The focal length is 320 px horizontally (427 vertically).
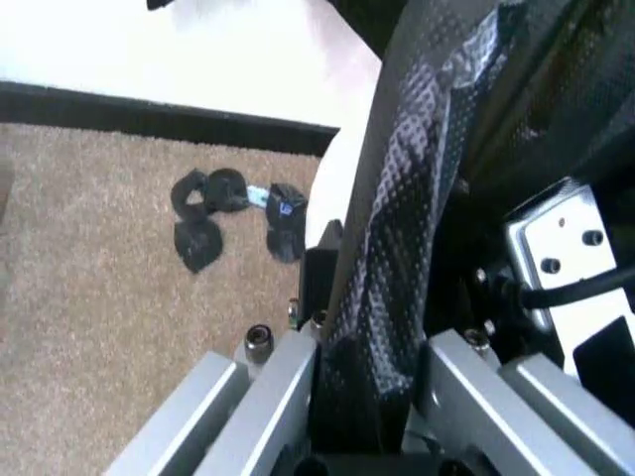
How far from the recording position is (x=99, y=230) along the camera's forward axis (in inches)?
16.70

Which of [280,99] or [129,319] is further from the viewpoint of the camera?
[280,99]

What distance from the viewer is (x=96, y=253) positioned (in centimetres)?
41.4

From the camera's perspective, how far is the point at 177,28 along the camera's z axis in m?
0.373

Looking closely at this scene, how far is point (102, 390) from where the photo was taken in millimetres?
365

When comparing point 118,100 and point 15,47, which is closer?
point 15,47

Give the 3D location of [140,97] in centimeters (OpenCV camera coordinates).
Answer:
(-24.0, -14.6, 43.8)

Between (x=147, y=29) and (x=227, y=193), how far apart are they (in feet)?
0.633

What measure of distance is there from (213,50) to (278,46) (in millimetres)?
81

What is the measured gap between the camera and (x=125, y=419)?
0.361 meters

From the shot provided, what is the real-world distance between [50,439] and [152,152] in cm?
30.1

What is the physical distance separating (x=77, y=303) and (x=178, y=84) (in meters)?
0.244

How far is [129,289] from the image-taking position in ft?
1.350

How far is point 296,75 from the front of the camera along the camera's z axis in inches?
17.54

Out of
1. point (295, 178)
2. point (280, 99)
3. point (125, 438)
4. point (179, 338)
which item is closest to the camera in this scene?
point (125, 438)

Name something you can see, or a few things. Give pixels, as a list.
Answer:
- trash bin (342, 183)

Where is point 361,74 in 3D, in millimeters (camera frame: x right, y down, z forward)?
(67, -177, 460)

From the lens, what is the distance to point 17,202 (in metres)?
0.405
